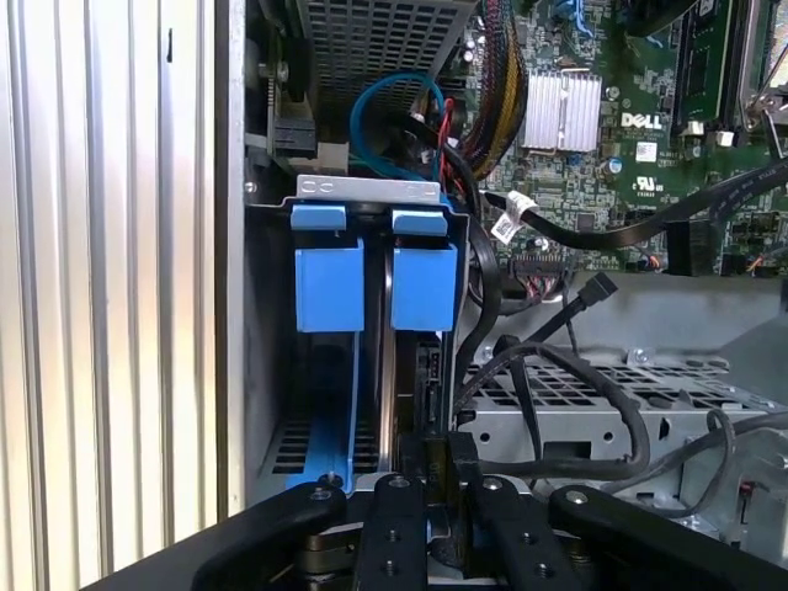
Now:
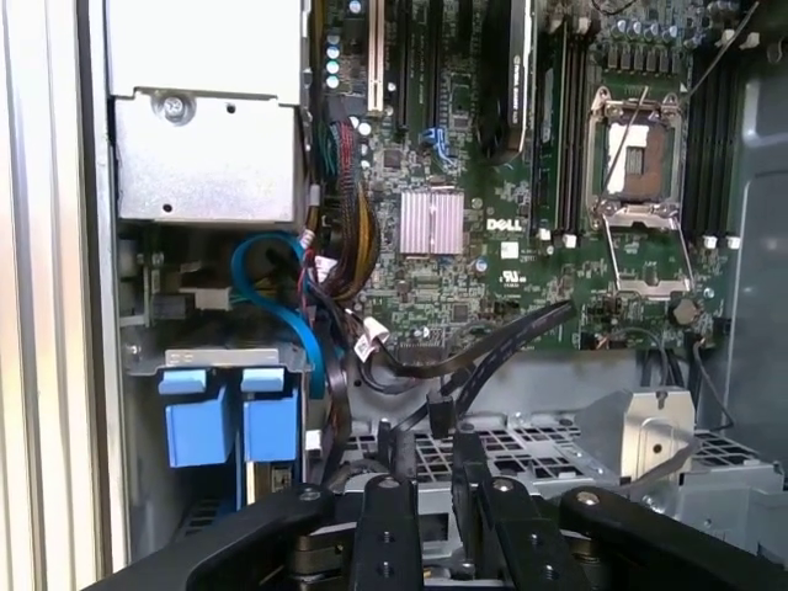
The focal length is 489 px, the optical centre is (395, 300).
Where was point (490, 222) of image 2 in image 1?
[626, 117]
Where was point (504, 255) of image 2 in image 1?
[639, 158]
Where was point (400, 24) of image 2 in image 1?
out of view
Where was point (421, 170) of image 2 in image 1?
[550, 50]
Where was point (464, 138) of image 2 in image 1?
[602, 13]
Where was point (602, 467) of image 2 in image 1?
[771, 401]
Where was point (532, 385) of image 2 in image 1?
[657, 318]
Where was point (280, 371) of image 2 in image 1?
[438, 214]
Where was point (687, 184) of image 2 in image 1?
out of view
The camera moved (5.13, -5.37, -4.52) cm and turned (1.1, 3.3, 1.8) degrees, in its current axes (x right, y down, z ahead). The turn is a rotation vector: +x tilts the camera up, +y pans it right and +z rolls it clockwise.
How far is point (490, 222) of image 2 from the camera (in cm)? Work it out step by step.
Match in image 1: (626, 117)
Lens distortion: small
Without the rotation = (626, 117) rotated by (-1.1, -3.3, -1.8) degrees = (586, 125)
Disparity in y = 125 - 222 = -97 px
Pixels from centre = 125 - 300 = -175 px
Depth = (focal length * move down - pixels from centre * move ahead) / disparity = (489 * (-5.37) - (-175) * (-4.52)) / (-97) = (-2625.93 - 791) / (-97) = -3416.93 / (-97) = 35.2 cm
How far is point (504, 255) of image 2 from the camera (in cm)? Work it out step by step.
Match in image 1: (639, 158)
Lens distortion: small
Without the rotation = (639, 158) rotated by (-1.1, -3.3, -1.8) degrees = (599, 165)
Disparity in x = 599 - 504 = 95 px
Pixels from centre = 599 - 395 = 204 px
Depth = (focal length * move right - pixels from centre * move ahead) / disparity = (489 * 5.13 - 204 * (-4.52)) / 95 = (2508.57 - (-922.08)) / 95 = 3430.65 / 95 = 36.1 cm
